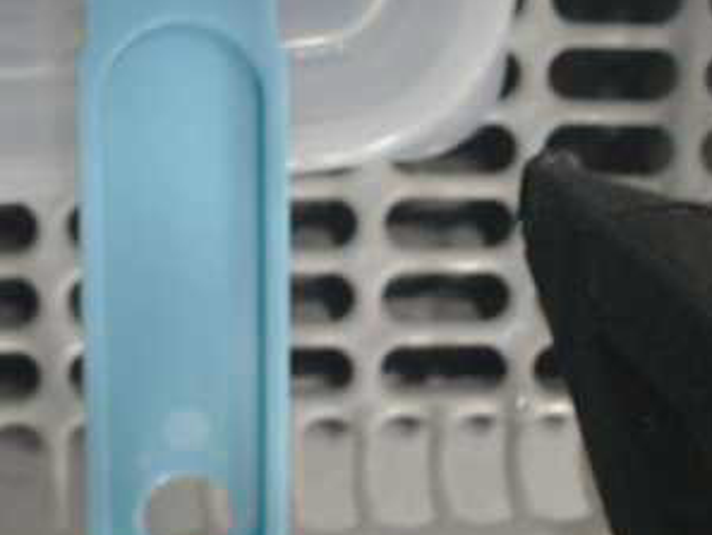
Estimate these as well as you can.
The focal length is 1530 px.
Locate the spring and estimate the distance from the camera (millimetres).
Not in the image.
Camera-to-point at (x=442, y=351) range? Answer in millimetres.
Approx. 294 millimetres.
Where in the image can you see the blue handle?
(x=173, y=286)
